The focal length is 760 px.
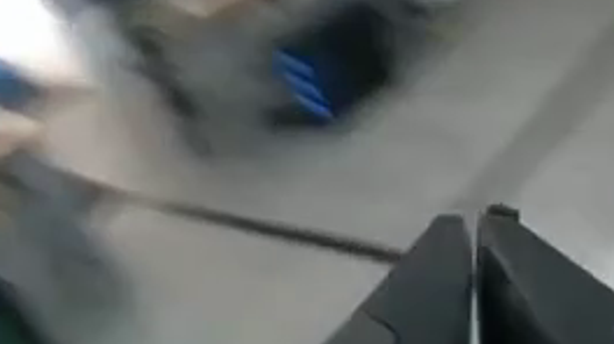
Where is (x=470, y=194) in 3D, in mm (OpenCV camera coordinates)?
(578, 76, 2600)

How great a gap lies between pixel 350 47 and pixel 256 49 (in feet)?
1.417

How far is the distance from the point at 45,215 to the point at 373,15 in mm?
1701

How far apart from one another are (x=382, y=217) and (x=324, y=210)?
0.316 meters

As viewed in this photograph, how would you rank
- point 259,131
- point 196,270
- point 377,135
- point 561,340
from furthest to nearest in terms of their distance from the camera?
point 259,131 → point 377,135 → point 196,270 → point 561,340

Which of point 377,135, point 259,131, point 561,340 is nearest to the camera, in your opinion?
point 561,340

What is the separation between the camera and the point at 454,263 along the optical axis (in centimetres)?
8.6

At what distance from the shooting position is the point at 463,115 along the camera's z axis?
3.129m

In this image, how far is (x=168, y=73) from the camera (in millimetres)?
3760

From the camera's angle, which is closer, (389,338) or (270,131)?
(389,338)

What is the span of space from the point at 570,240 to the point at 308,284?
2.973ft

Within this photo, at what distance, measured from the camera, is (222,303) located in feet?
9.065

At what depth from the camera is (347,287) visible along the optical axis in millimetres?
2479

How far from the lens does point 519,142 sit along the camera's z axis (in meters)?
2.740

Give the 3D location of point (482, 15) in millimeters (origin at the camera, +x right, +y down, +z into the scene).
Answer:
(976, -868, 4037)

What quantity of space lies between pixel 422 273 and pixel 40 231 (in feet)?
9.496

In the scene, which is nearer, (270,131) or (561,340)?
(561,340)

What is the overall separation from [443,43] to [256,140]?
3.644 ft

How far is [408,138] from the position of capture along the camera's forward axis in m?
3.199

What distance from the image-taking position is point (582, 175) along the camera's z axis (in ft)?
7.822

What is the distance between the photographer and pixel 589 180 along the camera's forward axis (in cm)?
233.9

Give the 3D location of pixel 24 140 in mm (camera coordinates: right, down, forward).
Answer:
(-957, -114, 2712)

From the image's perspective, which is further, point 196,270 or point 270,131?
point 270,131
